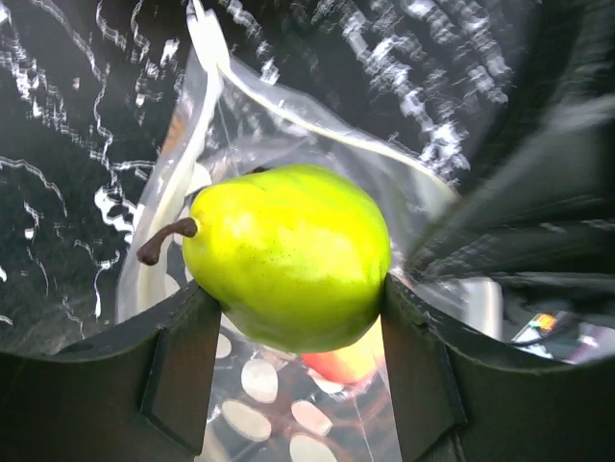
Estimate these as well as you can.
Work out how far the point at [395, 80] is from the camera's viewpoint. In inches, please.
15.7 inches
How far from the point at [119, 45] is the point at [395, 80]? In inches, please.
10.5 inches
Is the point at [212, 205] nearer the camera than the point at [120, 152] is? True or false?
true
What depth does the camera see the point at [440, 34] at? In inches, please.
16.9 inches
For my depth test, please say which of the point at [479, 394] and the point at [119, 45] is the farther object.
the point at [119, 45]
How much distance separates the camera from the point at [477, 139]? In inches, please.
16.6 inches
